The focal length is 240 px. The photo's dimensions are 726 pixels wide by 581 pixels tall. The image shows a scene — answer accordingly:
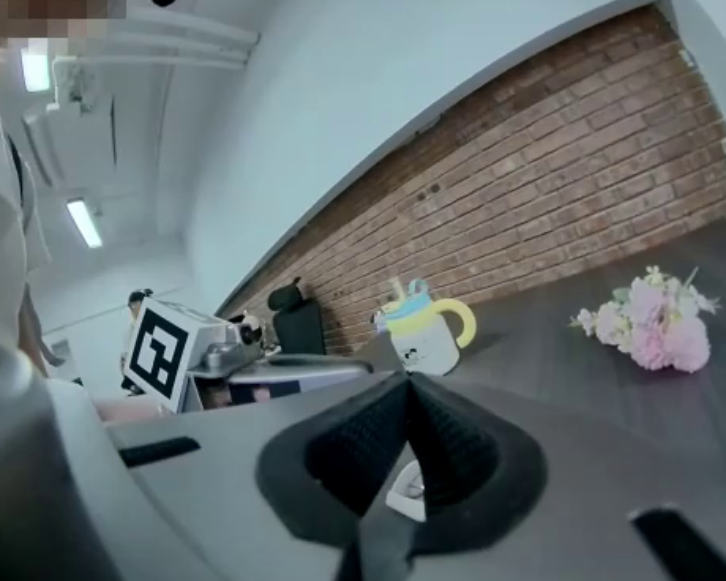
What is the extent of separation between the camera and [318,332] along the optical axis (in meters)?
1.426

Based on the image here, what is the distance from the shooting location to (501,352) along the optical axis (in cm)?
40.0

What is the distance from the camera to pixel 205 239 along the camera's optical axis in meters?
2.691

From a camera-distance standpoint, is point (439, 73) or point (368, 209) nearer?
point (439, 73)

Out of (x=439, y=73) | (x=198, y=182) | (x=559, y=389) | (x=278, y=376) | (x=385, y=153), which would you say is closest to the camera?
(x=278, y=376)

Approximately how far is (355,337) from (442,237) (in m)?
0.854

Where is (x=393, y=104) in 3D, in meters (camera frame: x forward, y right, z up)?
(0.702, 0.088, 0.665)

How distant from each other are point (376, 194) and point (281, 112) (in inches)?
30.32

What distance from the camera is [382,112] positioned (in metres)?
0.741

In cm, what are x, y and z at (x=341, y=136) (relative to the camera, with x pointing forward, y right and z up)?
(90.3, -11.2, 65.1)

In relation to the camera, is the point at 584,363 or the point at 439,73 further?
the point at 439,73

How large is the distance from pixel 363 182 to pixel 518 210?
0.701m

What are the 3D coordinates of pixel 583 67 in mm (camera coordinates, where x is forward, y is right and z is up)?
(336, 643, 674)

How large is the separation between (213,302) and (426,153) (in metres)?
3.501

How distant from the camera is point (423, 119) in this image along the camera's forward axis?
68.5cm

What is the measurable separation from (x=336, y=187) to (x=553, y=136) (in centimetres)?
89.3

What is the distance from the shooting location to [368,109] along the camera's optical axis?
2.541 ft

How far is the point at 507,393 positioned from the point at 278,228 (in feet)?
4.824

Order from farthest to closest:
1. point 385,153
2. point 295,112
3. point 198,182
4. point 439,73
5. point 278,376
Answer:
1. point 198,182
2. point 295,112
3. point 385,153
4. point 439,73
5. point 278,376

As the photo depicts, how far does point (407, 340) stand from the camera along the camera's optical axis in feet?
1.482

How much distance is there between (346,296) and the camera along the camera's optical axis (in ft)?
4.636

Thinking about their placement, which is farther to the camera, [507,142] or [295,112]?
[295,112]

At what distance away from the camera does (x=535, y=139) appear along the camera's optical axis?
539 mm
